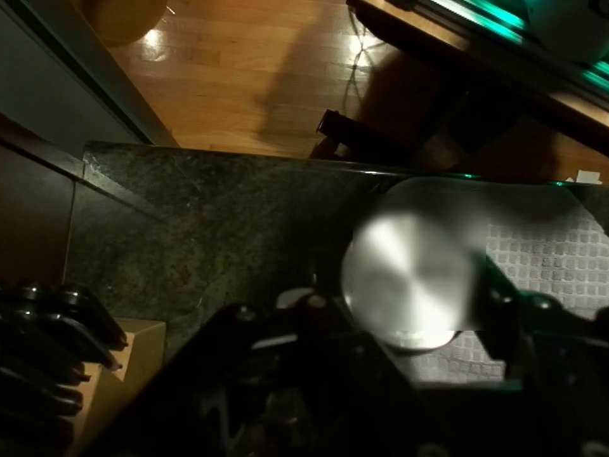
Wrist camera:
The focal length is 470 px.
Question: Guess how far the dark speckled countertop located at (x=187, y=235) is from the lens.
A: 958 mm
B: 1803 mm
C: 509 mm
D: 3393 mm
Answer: C

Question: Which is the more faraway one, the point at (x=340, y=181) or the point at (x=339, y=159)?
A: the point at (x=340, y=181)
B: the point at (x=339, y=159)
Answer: B

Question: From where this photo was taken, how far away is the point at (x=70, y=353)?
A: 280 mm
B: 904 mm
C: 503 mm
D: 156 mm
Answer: A

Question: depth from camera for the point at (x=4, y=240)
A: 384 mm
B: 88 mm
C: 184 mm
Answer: A

